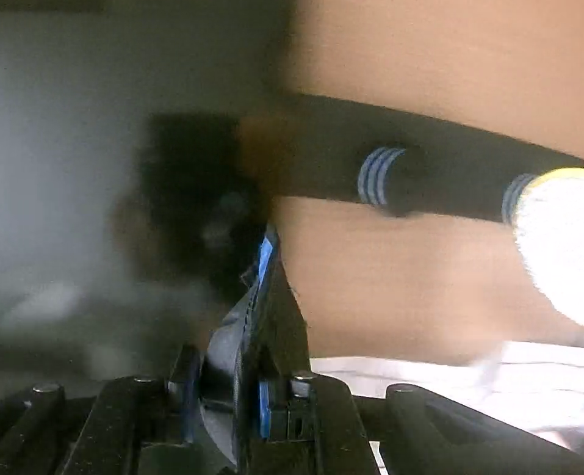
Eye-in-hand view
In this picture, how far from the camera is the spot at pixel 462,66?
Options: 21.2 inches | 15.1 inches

15.1 inches

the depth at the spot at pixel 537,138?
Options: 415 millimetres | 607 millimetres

415 millimetres

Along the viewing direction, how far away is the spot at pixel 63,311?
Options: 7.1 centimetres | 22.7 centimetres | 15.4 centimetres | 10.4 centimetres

22.7 centimetres

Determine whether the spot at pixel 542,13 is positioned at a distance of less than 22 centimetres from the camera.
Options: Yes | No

No

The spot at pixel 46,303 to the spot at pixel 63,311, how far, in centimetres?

1.1 centimetres.

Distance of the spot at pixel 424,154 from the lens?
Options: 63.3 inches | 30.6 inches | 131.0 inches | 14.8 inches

14.8 inches

